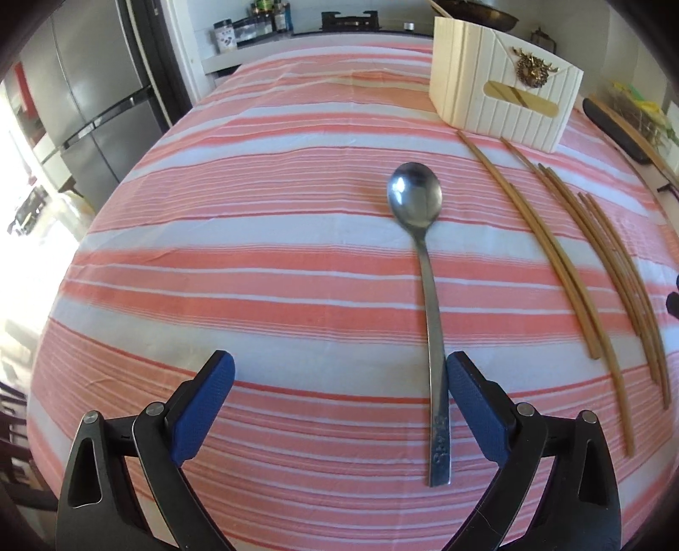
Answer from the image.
Q1. The point at (280,64) is how far from the camera?
1: 16.6 inches
2: 31.1 inches
A1. 1

Q2. At what distance from the camera does the point at (503,221) appear?
1: 6.0 inches
2: 9.2 inches
A2. 1

Q3. Quick one: depth of the point at (517,169)?
1: 4.8 inches
2: 7.3 inches
A3. 2

Q4. For this image, determine the depth of the white ribbed organizer box @ (480,85).
1: 4.4 inches
2: 6.7 inches
A4. 2

Q5. Tell me the distance between the camera and the striped tablecloth @ (254,272).
1: 5.6 inches
2: 10.0 inches
A5. 1

Q6. distance from camera to the point at (242,436)?
1: 3.8 inches
2: 7.7 inches
A6. 1

Q7. Can you estimate how far the metal spoon @ (419,235) is from the white ribbed organizer box @ (480,85)?
1: 3.9 inches
2: 7.3 inches
A7. 2

